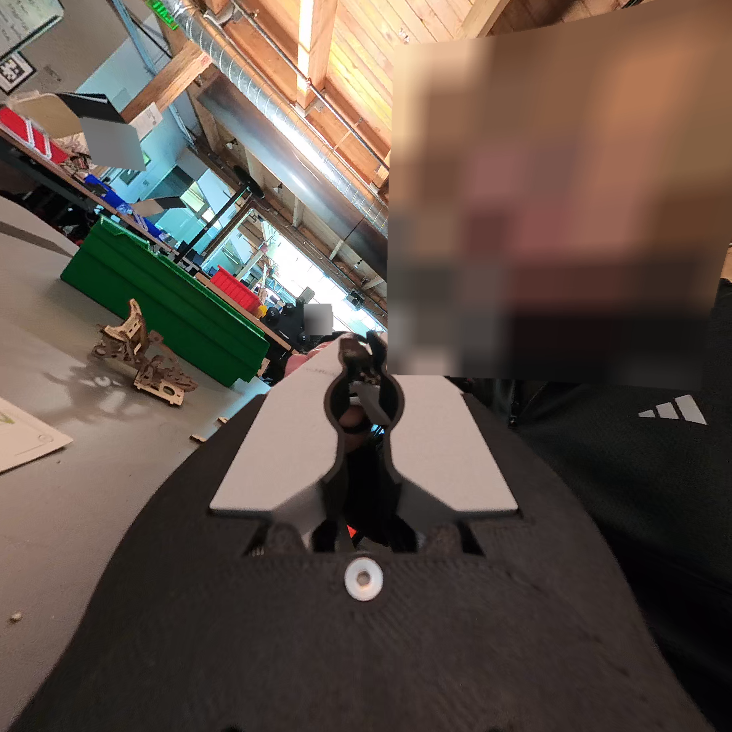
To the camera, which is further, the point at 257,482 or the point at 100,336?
the point at 100,336

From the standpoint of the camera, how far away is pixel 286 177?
414.4 cm

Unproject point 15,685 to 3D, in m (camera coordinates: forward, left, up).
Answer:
(0.093, 0.106, -0.097)

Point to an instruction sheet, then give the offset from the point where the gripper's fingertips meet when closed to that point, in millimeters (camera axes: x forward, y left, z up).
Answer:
(23, 435), offset (15, 186, -54)

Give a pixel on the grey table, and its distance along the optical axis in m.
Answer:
[79,495], 0.161 m

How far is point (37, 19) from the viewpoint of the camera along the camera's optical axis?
3.539 feet

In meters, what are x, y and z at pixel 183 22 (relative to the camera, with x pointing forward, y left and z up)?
(3.225, 1.916, 3.605)

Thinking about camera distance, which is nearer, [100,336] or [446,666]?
[446,666]

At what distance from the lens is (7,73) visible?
2319mm

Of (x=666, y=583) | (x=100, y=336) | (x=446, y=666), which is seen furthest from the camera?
(x=100, y=336)

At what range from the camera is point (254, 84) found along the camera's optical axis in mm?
3377

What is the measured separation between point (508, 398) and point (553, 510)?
0.876 ft

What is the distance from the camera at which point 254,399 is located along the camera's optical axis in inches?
3.67

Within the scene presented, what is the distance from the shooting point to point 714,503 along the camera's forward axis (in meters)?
0.162

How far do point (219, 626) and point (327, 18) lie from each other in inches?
173.24

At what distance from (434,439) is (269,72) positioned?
5.342m

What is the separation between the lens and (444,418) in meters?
0.085

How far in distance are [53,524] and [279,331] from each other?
187.9 cm

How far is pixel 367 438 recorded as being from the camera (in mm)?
293

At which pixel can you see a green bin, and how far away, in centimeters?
(166, 301), 45.5 centimeters

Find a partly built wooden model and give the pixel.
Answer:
(138,358)
